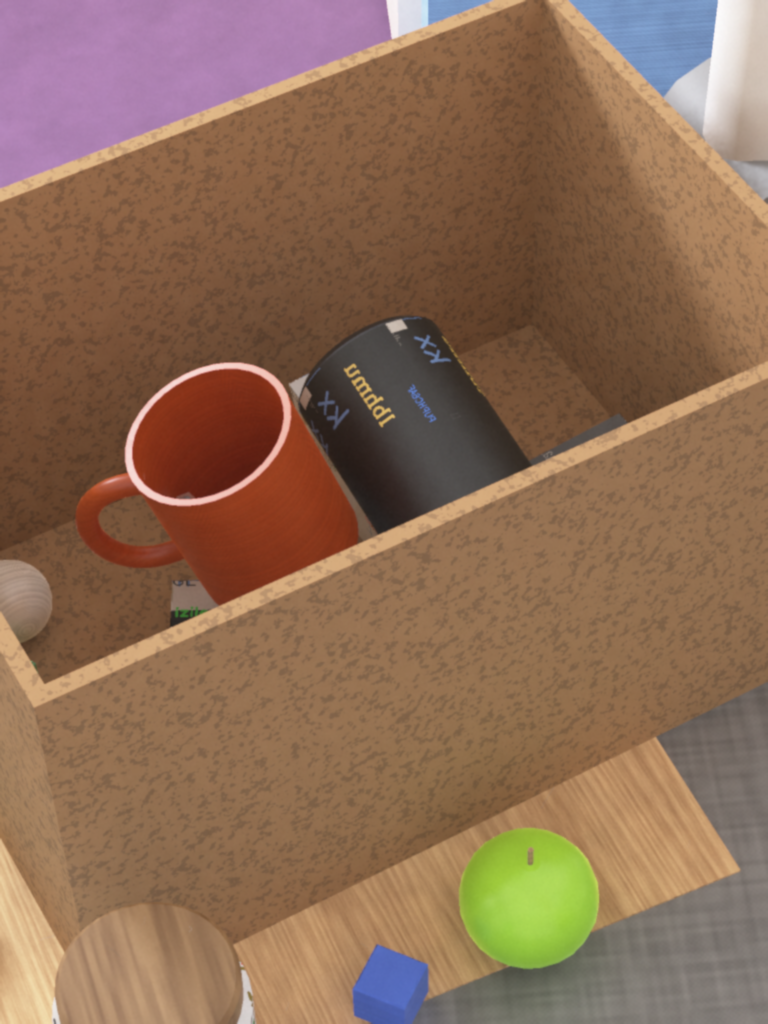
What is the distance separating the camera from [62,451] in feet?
4.107

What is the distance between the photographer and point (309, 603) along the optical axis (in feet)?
3.253

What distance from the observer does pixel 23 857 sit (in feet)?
3.711

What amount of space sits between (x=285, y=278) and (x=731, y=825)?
333mm

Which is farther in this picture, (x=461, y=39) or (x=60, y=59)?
(x=60, y=59)

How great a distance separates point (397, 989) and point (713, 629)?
8.48 inches

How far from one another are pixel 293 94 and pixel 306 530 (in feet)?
0.676

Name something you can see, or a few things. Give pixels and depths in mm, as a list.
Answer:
- block (390, 988): 1093 mm

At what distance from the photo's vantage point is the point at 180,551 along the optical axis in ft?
3.668

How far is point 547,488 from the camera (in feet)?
3.347

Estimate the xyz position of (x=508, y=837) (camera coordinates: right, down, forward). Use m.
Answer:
(0.053, 0.138, 1.109)

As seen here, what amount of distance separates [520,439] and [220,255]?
19.6 centimetres

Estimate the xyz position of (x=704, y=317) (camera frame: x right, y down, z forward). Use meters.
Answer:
(0.146, -0.088, 1.189)

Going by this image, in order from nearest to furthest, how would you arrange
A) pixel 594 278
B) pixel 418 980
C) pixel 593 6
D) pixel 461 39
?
pixel 418 980, pixel 461 39, pixel 594 278, pixel 593 6

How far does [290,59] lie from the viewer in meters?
2.852

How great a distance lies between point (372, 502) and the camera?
1149 mm

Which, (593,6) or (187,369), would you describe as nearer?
(187,369)

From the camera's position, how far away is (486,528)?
1017 mm
